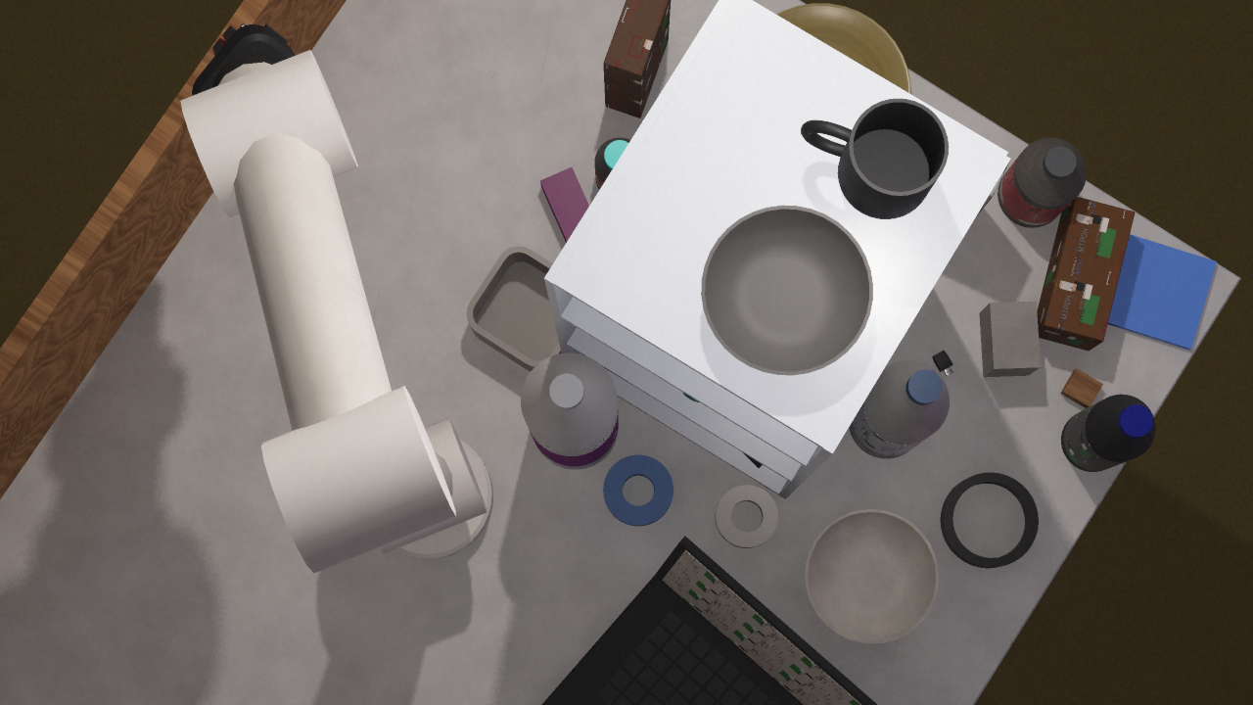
Query: distance from camera to the spot at pixel (622, 70)? No need to be exact.
Result: about 2.1 meters
Query: Who is nearer to the camera, the plug @ (943, 362) or the spot at pixel (381, 445)?
Result: the spot at pixel (381, 445)
Query: Estimate the camera's range to the bottle @ (901, 410). No need to be exact.
Result: about 2.0 meters
Query: How far is it from the plug @ (943, 362) over to the spot at pixel (341, 516)? No need to be exact.
Result: about 0.9 meters
Query: Estimate the distance from the camera to the spot at pixel (1223, 700). No need to be exact.
Result: about 3.0 meters
Query: Check if the spot at pixel (494, 331) is closer to camera than the spot at pixel (341, 516). (yes/no)
Result: no
Query: Give me the depth of the spot at pixel (1101, 610). No need to be exact.
Result: about 3.1 meters
Query: The spot at pixel (695, 227) is how far from the camera? No need to be exact.
Result: about 1.7 meters
